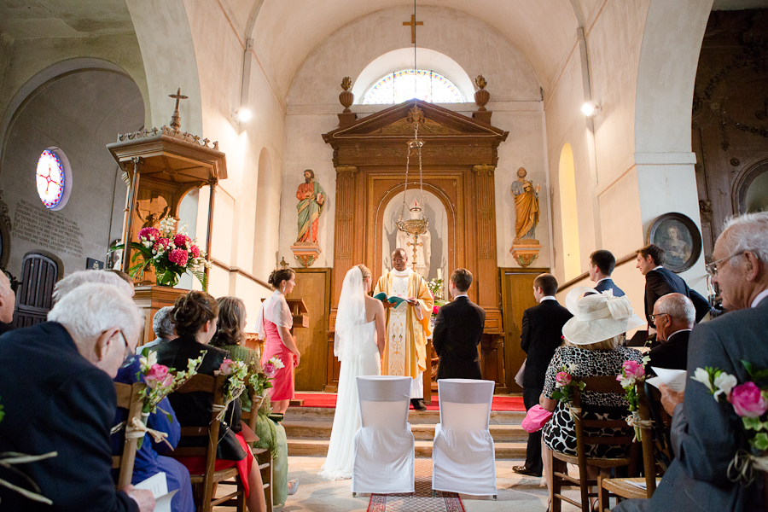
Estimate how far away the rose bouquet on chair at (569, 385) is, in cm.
295.5
